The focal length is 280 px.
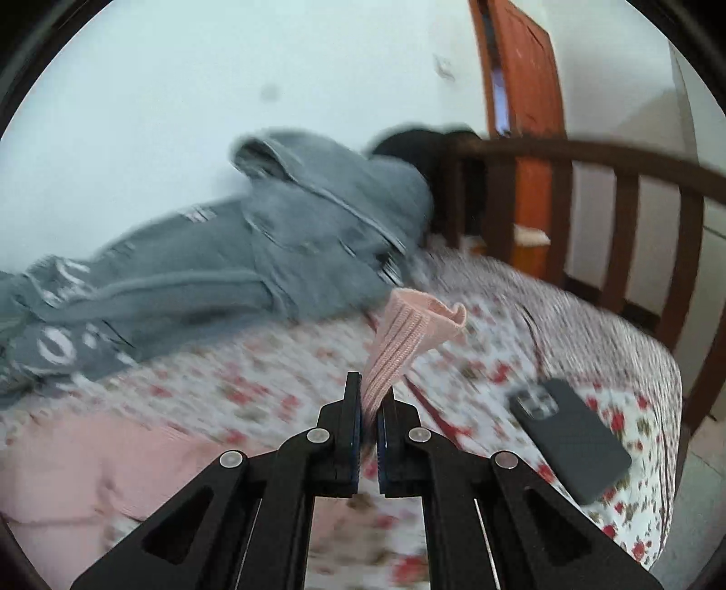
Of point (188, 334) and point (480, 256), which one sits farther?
point (480, 256)

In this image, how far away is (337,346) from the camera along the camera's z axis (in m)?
0.392

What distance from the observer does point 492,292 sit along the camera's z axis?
45.7 cm

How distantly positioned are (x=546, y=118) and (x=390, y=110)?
1.019 metres

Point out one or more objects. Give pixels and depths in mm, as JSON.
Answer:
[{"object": "dark matte smartphone", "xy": [570, 445], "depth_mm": 177}]

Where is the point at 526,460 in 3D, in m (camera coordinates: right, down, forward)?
(0.133, 0.127, 0.183)

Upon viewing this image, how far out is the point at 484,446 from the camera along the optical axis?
0.666 feet

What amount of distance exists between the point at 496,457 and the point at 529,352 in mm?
298

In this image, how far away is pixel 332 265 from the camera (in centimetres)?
42.3

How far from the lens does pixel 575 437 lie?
182 mm

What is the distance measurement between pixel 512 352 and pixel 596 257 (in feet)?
6.182

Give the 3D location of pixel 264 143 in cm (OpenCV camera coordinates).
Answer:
(-18.6, -30.0, 41.6)

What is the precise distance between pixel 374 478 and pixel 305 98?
0.887m

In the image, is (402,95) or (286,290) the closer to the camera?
(286,290)

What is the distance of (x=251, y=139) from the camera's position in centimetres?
42.0

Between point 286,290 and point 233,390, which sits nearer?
point 233,390

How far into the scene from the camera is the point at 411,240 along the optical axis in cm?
50.7

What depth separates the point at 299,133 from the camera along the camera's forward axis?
19.20 inches
